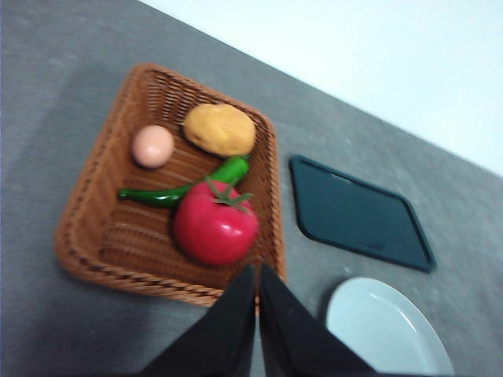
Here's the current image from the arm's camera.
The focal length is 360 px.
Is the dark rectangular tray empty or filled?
The dark rectangular tray is empty.
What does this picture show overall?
A brown woven basket holding vegetable-like items and an egg-shaped object sits on a dark grey surface, with a dark rectangular tray and a pale round plate beside it.
How much do the fingers need to go left or right to get in line with the basket seen at [95, 236]? Tell me briefly.
Should be 13.9cm left.
Would the gripper still be short of the basket seen at [95, 236] after advancing 40cm in the direction it points?
Nope.
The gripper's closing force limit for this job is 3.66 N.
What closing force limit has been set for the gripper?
3.66 N
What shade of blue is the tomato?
It isn't blue; it's red.
